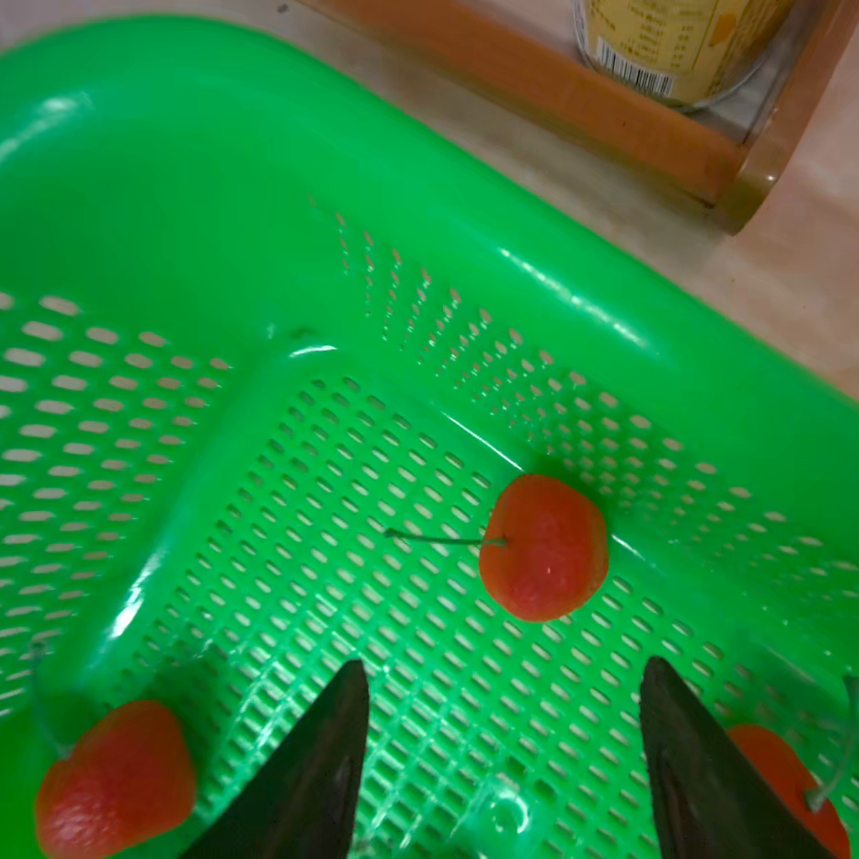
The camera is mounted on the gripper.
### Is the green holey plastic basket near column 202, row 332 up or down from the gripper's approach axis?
Up.

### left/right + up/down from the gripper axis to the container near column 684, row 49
5.5 centimeters to the right / 11.7 centimeters up.

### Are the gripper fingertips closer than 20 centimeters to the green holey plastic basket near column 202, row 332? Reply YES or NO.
YES.

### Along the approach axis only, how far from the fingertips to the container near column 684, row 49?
11.3 centimeters.

